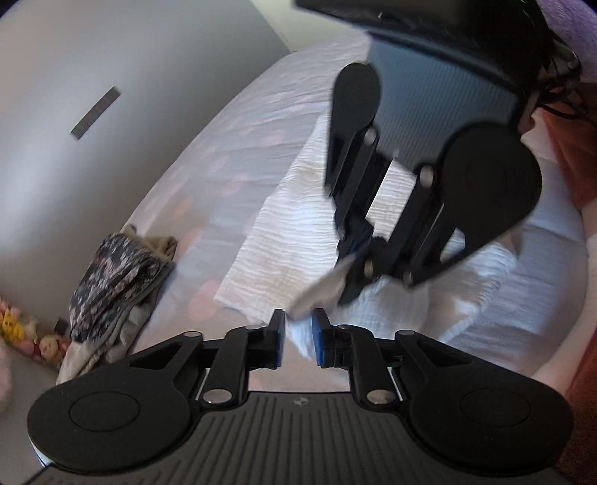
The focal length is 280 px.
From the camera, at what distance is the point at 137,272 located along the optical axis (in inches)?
16.86

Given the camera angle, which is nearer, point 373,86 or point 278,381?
point 373,86

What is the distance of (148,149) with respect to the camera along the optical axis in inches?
63.39

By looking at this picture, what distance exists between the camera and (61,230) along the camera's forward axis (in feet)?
4.27

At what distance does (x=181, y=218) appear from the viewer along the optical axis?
634 mm

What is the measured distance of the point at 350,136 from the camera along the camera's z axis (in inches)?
5.61

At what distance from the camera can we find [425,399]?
0.178ft

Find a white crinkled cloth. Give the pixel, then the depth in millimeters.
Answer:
(299, 209), 372 millimeters

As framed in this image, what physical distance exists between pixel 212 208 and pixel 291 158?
0.20 metres

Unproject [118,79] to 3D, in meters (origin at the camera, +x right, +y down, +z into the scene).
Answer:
(-1.219, -1.149, 1.324)

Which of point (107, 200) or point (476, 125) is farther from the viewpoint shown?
point (107, 200)

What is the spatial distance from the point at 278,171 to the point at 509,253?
16.11 inches

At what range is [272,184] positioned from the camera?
1.615 feet

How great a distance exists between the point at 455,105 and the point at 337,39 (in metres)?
1.23

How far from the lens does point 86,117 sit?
1270 mm

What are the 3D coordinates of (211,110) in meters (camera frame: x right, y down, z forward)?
(-0.655, -1.041, 1.837)

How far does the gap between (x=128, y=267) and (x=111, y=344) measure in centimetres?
15.3

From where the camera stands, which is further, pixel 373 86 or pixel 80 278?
pixel 80 278
